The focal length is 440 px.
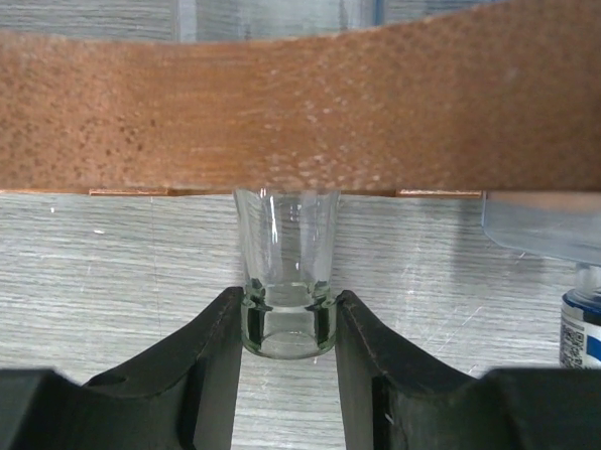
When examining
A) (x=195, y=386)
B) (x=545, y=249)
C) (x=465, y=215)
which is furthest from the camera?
(x=465, y=215)

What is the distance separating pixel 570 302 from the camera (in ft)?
0.385

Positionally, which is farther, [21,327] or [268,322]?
[21,327]

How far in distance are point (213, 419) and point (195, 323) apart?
22mm

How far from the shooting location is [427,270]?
0.175 meters

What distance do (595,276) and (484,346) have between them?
2.94 inches

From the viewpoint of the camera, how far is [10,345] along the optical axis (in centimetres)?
18.4

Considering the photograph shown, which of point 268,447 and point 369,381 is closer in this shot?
point 369,381

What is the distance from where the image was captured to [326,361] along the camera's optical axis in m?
0.179

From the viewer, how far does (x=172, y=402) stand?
62 mm

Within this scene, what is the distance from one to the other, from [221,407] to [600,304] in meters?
0.099

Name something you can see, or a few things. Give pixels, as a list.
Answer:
- clear glass wine bottle (288, 281)

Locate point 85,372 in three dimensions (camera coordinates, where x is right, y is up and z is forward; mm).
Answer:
(-93, -64, 184)

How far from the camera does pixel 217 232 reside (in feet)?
0.581

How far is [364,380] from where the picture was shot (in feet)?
0.264

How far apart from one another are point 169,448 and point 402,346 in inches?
1.89

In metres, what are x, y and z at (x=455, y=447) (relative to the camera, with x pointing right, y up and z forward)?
(0.016, -0.024, 0.045)

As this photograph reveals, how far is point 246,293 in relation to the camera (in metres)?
0.134
